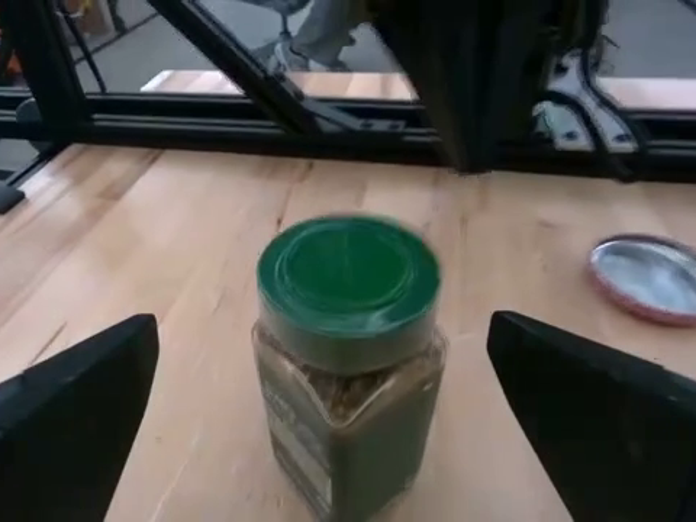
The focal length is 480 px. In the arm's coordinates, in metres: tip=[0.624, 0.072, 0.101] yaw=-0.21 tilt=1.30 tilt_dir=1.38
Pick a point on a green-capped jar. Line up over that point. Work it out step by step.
Green-capped jar: at (351, 369)
Where the gripper would land: (324, 340)
Gap right in the picture ≈ 0.006 m
Gap up in the picture ≈ -0.004 m
Picture right, in the arm's axes = (cos(yaw), sin(yaw)) = (cos(-0.21), sin(-0.21)) = (0.978, -0.208)
Picture up, in the arm's axes = (-sin(yaw), cos(yaw)) = (0.208, 0.978)
Move = gap right × picture right + gap up × picture up = 0.006 × (0.978, -0.208) + (-0.004) × (0.208, 0.978) = (0.005, -0.005) m
New position = tip + move = (0.624, 0.072) + (0.005, -0.005) = (0.629, 0.067) m
Distance to move = √(0.005² + (-0.005)²) = 0.007 m
Lined up before the move (within 0.02 m)? 0.007 < 0.02, so yes
